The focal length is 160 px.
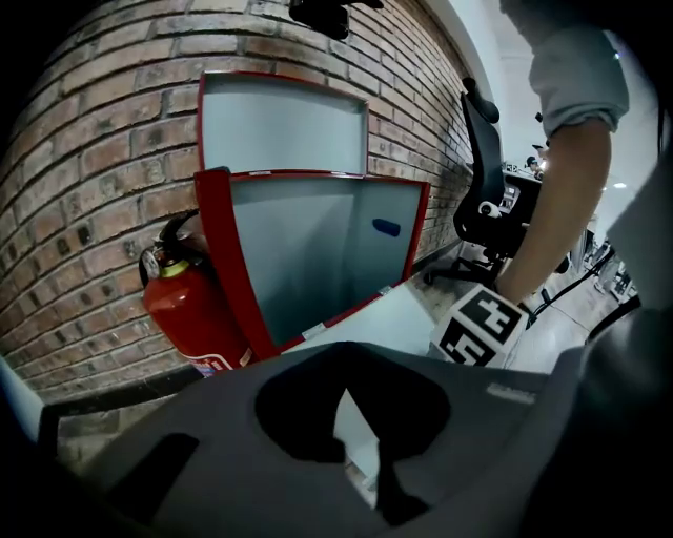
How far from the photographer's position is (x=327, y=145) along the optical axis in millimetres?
294

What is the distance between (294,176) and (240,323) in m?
0.254

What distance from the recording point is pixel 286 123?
0.230 m

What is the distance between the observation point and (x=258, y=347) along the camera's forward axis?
16.5 cm

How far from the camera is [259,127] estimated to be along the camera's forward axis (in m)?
0.207

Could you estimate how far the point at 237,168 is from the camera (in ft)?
0.699

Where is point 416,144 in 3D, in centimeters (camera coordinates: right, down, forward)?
(29.8, -46.8, 47.8)

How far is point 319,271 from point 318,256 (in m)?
0.044

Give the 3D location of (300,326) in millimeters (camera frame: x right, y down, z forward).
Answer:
(-120, 185, 471)

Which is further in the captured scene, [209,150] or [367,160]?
[367,160]

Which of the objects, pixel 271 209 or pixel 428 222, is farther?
pixel 428 222

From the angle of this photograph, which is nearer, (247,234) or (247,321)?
(247,321)

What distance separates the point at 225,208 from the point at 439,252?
4.444ft

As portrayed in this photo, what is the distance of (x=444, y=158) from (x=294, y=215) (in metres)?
0.849

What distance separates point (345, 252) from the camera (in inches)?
17.71

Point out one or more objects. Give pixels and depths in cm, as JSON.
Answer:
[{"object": "box", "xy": [222, 253], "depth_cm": 10.7}]

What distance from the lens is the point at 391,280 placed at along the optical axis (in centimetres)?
39.7

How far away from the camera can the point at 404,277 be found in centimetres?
36.1
